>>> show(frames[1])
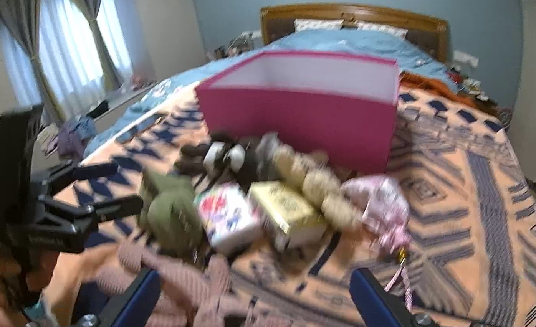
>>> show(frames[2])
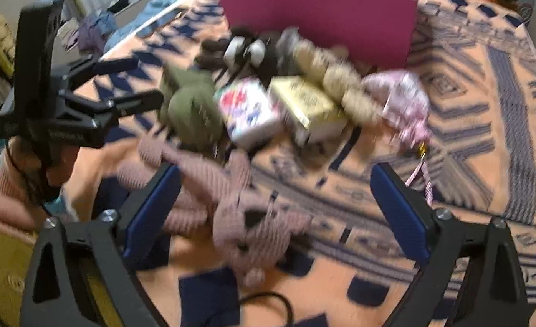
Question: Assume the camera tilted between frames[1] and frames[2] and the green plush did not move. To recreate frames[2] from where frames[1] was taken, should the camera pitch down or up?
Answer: down

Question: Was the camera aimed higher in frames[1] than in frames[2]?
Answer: yes

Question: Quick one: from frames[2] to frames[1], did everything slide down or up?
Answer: down

